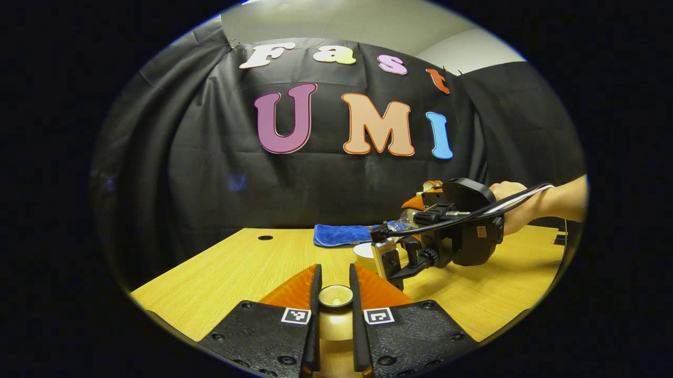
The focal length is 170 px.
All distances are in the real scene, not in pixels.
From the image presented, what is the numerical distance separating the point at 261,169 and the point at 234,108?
0.36 meters

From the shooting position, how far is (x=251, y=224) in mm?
629

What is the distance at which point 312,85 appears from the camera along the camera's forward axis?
1.538 feet

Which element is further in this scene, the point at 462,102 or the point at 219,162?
the point at 462,102

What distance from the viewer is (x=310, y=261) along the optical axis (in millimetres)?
356

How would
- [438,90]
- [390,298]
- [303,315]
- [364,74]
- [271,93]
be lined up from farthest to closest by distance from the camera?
1. [438,90]
2. [364,74]
3. [271,93]
4. [390,298]
5. [303,315]

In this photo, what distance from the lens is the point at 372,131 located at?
623 mm

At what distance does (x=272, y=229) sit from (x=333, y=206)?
280mm

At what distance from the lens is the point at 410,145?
66.1cm

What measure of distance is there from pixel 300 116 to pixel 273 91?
0.26 metres

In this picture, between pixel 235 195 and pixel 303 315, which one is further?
pixel 235 195

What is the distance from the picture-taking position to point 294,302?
0.264ft

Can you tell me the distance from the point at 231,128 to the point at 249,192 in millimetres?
332

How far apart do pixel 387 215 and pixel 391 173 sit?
20.4 cm

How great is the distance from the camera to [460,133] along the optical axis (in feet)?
2.34

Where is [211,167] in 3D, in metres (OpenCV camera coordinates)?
(-0.517, -0.118, 0.549)

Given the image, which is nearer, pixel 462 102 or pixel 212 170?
pixel 212 170

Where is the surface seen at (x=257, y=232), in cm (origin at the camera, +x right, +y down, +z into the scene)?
(-30.5, 17.5, 59.0)

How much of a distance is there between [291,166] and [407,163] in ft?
1.59

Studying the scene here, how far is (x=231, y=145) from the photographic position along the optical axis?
0.58m

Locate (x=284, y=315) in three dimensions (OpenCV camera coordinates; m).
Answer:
(-0.026, 0.071, 0.060)

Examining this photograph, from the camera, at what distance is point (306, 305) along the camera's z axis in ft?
0.25

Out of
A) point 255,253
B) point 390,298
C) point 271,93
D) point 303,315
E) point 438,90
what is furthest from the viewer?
point 438,90
